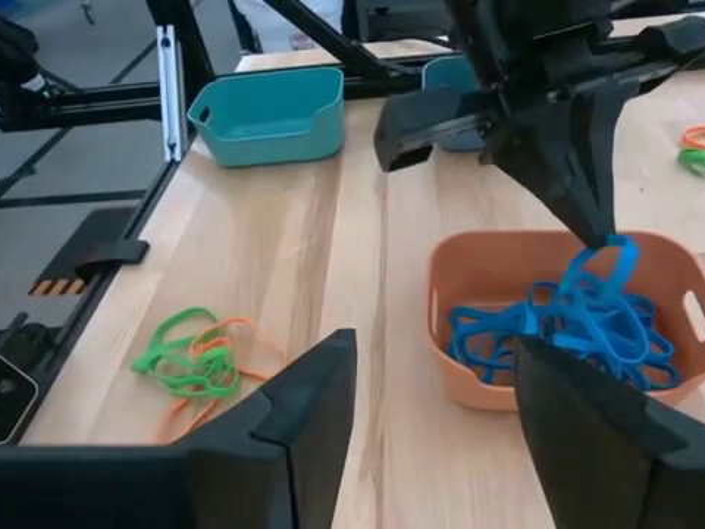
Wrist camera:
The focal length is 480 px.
The spot at pixel (105,60) vs the spot at pixel (287,290), which is nearer the lens?
The spot at pixel (287,290).
Work out how far the spot at pixel (428,297) is from the camera's viewpoint.
~266 mm.
Let me know the depth of the spot at pixel (476,470).
~251 mm.
What's farther from the viewpoint: the spot at pixel (350,41) or the spot at pixel (363,265)?
The spot at pixel (350,41).
What's the range from the camera to the spot at pixel (319,246)?
~404 mm.
how far apart the spot at pixel (105,60) and the spot at pixel (428,297)
~3512 mm.
Measure the spot at pixel (363,265) to the spot at pixel (476,470), straight line.
~180 mm.
